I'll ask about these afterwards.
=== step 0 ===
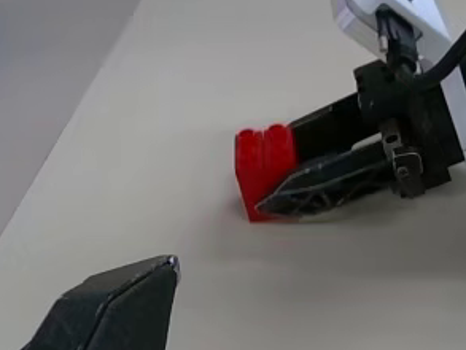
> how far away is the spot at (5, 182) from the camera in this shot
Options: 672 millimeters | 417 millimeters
417 millimeters
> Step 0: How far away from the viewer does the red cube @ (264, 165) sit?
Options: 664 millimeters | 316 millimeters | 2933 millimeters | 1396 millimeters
316 millimeters
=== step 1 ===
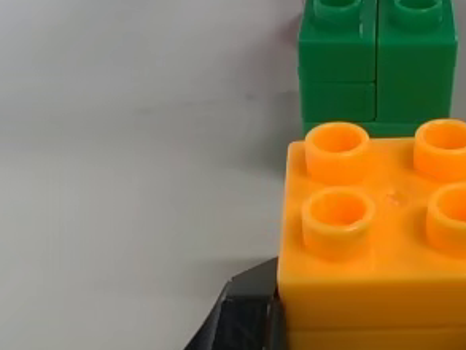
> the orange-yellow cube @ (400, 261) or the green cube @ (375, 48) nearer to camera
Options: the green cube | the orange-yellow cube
the orange-yellow cube
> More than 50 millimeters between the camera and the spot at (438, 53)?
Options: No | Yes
Yes
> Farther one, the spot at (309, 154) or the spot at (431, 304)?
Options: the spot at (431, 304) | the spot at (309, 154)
the spot at (309, 154)
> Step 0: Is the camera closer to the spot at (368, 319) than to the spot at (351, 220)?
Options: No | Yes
Yes
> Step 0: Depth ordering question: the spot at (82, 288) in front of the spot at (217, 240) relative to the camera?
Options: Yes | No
Yes
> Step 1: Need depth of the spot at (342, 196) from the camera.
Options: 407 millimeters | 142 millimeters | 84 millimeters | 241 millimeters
84 millimeters
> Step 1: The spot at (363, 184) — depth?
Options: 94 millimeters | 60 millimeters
94 millimeters
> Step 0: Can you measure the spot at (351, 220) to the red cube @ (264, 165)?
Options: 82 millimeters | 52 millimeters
52 millimeters
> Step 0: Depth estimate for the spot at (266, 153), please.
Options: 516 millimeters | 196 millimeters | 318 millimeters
318 millimeters
